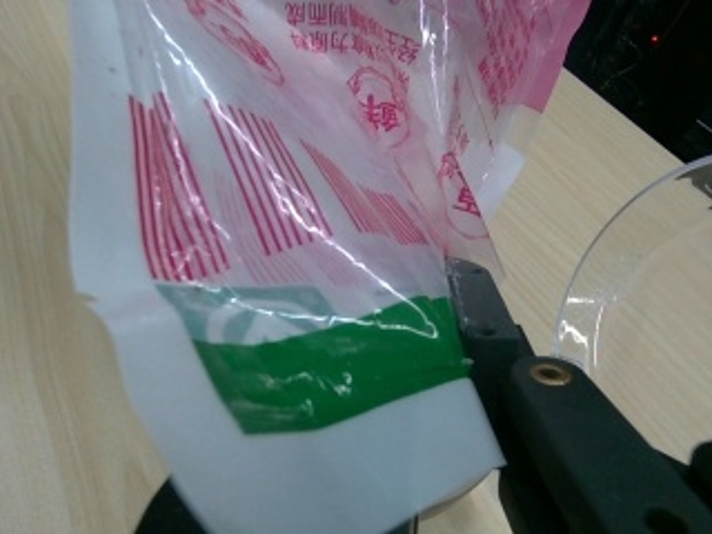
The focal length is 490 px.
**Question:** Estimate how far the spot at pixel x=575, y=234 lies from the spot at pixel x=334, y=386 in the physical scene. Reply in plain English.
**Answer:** My estimate is 32.7 centimeters.

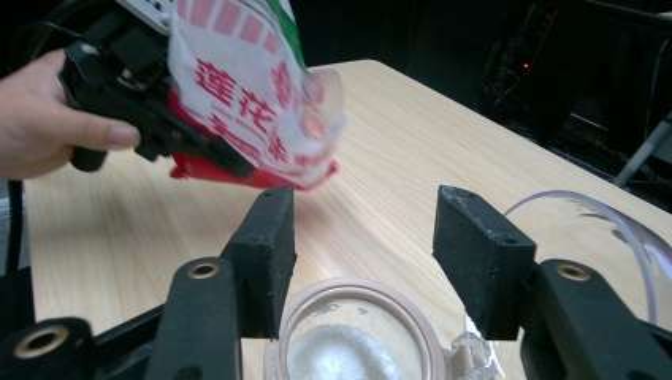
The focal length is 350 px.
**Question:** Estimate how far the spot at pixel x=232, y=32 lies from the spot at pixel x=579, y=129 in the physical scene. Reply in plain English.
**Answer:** My estimate is 222.8 centimeters.

